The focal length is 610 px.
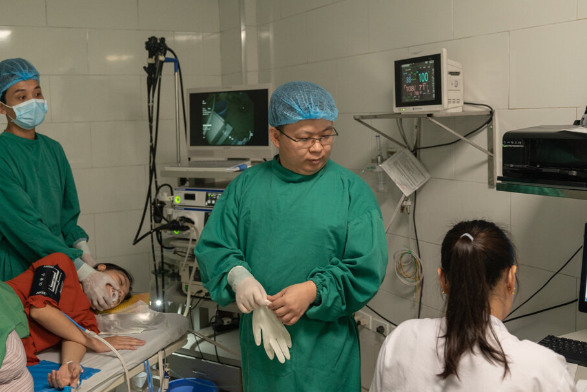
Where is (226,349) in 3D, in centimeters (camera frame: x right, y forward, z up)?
(-33, 304, -76)

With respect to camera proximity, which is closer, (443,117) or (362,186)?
(362,186)

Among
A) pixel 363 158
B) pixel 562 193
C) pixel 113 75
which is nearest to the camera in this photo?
pixel 562 193

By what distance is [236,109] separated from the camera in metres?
3.44

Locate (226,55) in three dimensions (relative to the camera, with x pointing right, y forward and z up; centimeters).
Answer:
(-46, 421, 98)

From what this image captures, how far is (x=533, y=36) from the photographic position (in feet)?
7.64

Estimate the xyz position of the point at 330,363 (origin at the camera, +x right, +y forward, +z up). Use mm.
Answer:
(113, 1940, -517)

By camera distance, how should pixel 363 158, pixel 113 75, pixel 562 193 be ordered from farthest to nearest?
pixel 113 75 > pixel 363 158 > pixel 562 193

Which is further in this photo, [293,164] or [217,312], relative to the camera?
[217,312]

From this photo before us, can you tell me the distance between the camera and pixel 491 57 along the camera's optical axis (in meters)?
2.49

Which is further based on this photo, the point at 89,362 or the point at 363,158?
the point at 363,158

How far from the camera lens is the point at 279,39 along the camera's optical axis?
3789 mm

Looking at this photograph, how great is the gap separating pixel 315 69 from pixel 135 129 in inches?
52.1

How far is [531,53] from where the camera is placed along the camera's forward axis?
234 cm

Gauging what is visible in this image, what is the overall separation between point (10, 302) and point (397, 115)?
1.67 metres

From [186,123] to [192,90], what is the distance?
0.77ft

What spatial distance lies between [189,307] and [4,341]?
1399 mm

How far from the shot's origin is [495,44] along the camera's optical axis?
2.47 meters

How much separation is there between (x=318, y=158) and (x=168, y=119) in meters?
2.43

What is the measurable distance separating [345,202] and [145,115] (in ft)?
8.02

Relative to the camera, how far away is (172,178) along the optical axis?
3.84 m

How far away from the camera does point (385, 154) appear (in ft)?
10.1

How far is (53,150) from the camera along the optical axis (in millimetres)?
2636
